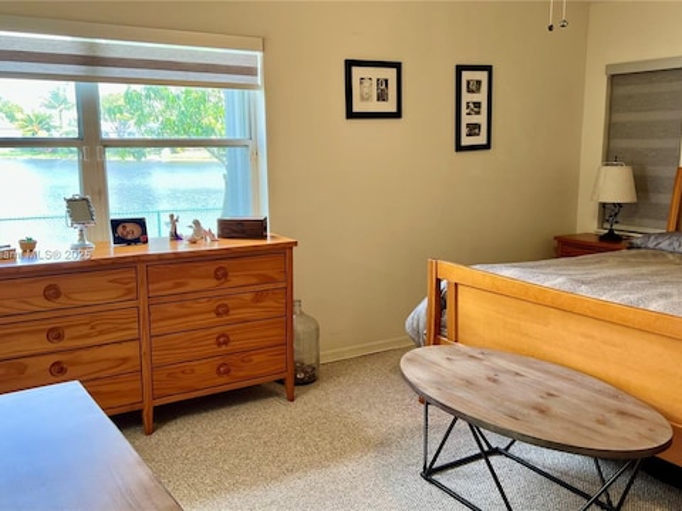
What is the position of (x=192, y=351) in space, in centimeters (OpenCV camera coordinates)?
(-68, 44, 296)

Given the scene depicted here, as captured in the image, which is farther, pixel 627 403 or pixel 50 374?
pixel 50 374

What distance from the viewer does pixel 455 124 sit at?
415 cm

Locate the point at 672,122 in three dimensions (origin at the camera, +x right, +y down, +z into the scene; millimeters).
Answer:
(2188, -876, 4131)

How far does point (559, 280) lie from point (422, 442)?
0.92 metres

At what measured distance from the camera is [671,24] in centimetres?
405

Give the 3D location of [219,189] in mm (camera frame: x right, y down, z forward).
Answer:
(-673, -367, 3568)

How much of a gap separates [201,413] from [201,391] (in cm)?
17

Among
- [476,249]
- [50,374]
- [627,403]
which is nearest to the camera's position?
[627,403]

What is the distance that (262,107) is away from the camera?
3510 mm

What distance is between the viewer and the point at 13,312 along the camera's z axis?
8.38ft

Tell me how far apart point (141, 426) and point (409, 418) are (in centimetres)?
125

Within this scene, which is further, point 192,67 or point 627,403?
point 192,67

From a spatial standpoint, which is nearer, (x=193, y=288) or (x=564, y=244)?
(x=193, y=288)

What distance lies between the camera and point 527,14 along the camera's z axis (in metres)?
4.31

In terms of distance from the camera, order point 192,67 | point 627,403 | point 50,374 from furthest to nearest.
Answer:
point 192,67
point 50,374
point 627,403

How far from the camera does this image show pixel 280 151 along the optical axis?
3.57m

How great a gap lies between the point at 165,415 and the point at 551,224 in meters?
3.08

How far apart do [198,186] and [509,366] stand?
196 centimetres

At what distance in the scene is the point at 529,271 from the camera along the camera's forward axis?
2995 millimetres

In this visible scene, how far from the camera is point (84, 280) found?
2.67 metres

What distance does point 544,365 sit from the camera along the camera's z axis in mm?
2434

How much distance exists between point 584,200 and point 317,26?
2.46m
